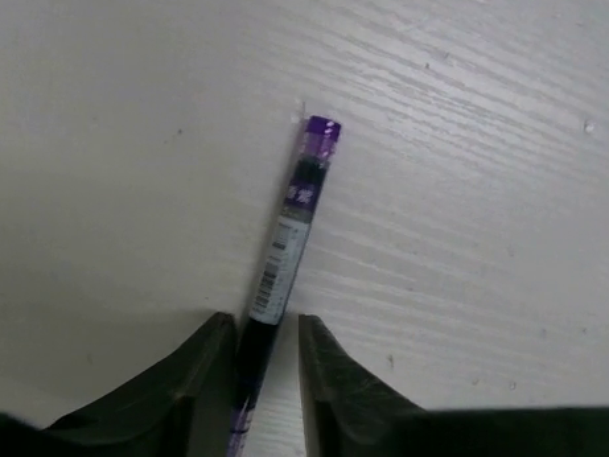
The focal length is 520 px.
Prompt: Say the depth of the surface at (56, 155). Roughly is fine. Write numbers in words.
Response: thirteen centimetres

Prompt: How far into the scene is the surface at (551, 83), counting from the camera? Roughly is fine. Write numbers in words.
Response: sixteen centimetres

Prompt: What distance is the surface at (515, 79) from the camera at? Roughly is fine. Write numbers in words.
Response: sixteen centimetres

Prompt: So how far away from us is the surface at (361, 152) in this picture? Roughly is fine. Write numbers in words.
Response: fifteen centimetres

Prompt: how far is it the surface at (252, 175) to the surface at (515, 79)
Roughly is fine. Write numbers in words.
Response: eight centimetres

